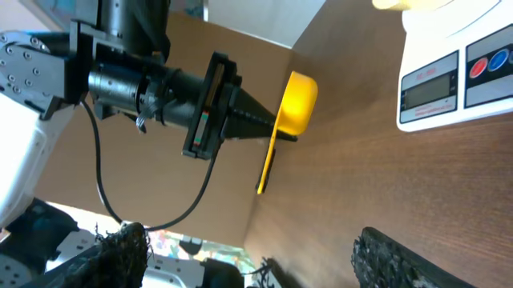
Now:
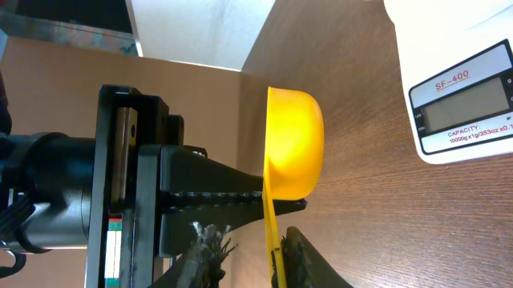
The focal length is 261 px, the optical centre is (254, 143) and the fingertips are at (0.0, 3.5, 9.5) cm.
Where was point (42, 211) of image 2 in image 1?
[172, 102]
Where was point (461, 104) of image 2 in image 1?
[426, 90]
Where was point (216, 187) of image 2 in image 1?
[253, 112]
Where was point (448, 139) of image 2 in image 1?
[414, 113]
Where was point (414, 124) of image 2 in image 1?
[399, 101]
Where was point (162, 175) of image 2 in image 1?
[231, 99]
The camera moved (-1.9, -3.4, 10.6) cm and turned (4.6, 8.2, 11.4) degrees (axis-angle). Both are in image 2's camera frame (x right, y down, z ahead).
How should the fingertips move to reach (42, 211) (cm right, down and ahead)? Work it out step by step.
Match in image 1: (172, 102)
Lens distortion: small
With the camera's turn undone = (172, 102) rotated by (-4.6, -8.2, -11.4) degrees = (125, 143)
Parallax in x = 125 - 42 = 83 px
Pixels from centre = 125 - 254 = -129 px
Depth = (focal length * move right - pixels from centre * move ahead) / parallax = (261 * (-1.9) - (-129) * 10.6) / 83 = (-495.9 - (-1367.4)) / 83 = 871.5 / 83 = 10.5 cm
Right of the camera = (x - centre x) * depth / focal length = (42 - 254) * 10.5 / 261 = -8.5 cm
Down from the camera = (y - centre y) * depth / focal length = (211 - 143) * 10.5 / 261 = 2.7 cm
Offset = (right, down, depth) - fingertips = (-8.5, 2.7, 10.5) - (0.0, 3.5, 9.5) = (-8.5, -0.8, 1.0) cm
Between the fingers? no
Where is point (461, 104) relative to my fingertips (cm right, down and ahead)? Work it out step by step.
Match in image 1: (426, 90)
Lens distortion: small
With the camera's turn undone = (426, 90) rotated by (-4.6, -8.2, -11.4) degrees = (364, 88)
Parallax in x = 364 - 461 = -97 px
Pixels from centre = 364 - 254 = 110 px
Depth = (focal length * move right - pixels from centre * move ahead) / parallax = (261 * (-1.9) - 110 * 10.6) / (-97) = (-495.9 - 1166) / (-97) = -1661.9 / (-97) = 17.1 cm
Right of the camera ~ 13.7 cm
Down from the camera ~ -2.6 cm
Offset = (right, down, depth) - fingertips = (13.7, -2.6, 17.1) - (0.0, 3.5, 9.5) = (13.7, -6.1, 7.6) cm
Between the fingers? no
